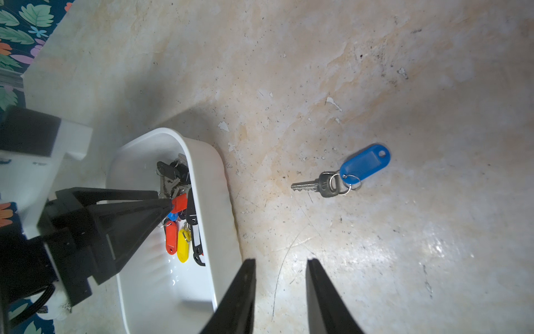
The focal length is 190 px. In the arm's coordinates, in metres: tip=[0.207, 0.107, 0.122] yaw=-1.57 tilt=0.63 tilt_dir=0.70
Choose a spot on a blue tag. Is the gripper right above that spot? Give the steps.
Blue tag: at (365, 165)
Spot straight below the gripper: (320, 215)
Error right in the picture: about 0.043 m
Error up in the picture: about 0.050 m
Picture right, in the arm's axes = (cos(yaw), sin(yaw)) = (cos(-1.57), sin(-1.57)) = (0.001, -1.000)
Picture up, in the arm's axes = (-sin(yaw), cos(yaw)) = (1.000, 0.001)
Move = error right * picture right + error up * picture up = 0.043 * (0.001, -1.000) + 0.050 * (1.000, 0.001) = (0.050, -0.043) m
Target = tip + move = (0.207, 0.107) + (0.050, -0.043) = (0.257, 0.064) m
Length of the move = sqrt(0.050^2 + (-0.043)^2) = 0.066 m
Lined up (within 0.02 m)? 0.066 >= 0.02, so no
